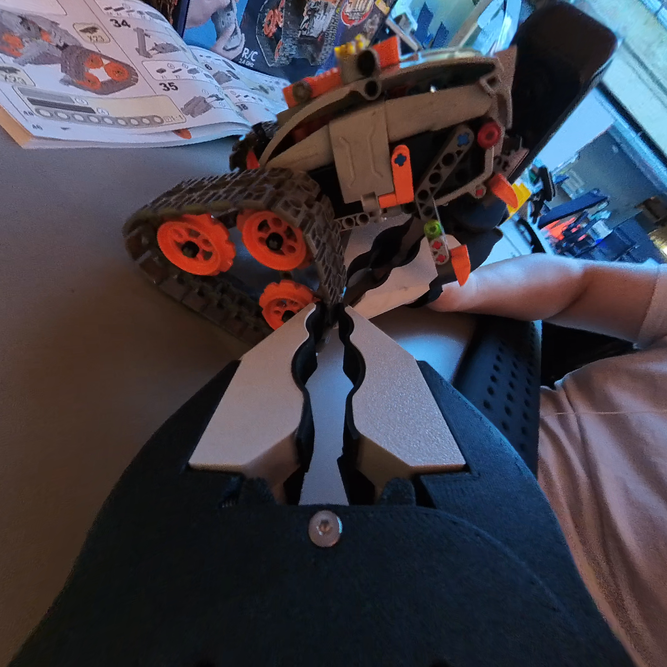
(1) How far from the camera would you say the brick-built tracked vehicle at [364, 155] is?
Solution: Around 114mm.
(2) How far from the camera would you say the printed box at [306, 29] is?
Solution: Around 353mm.
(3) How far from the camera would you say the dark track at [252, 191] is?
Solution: Around 113mm.
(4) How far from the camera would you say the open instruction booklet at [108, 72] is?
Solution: Around 200mm.
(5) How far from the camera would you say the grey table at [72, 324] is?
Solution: Around 122mm.
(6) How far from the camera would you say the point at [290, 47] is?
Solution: Around 360mm.
